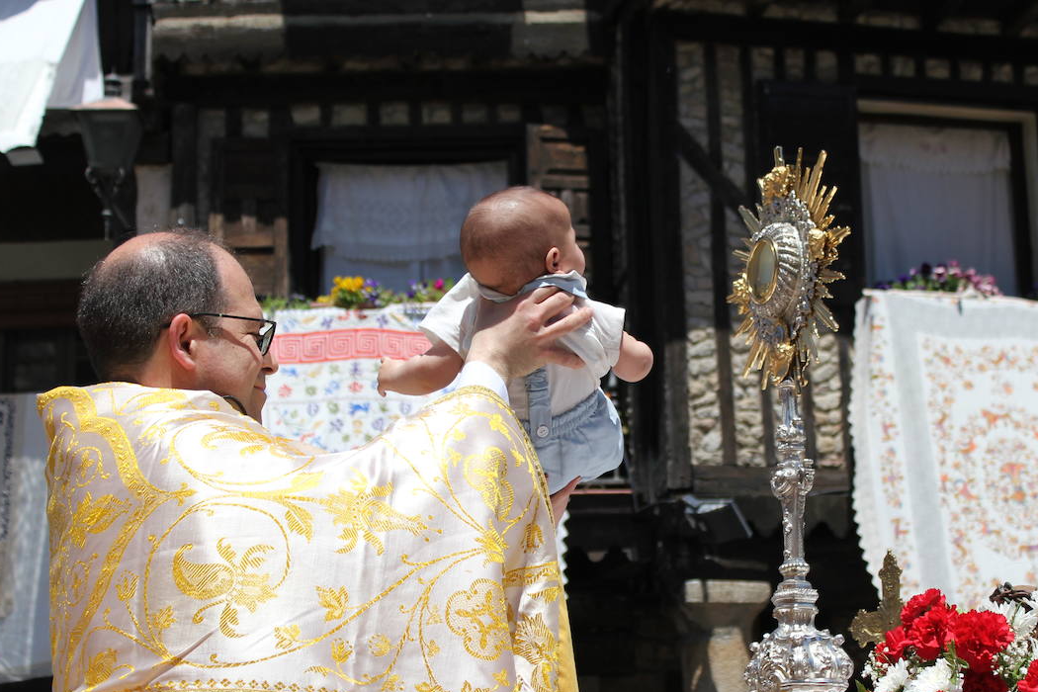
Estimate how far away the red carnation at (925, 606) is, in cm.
348.4
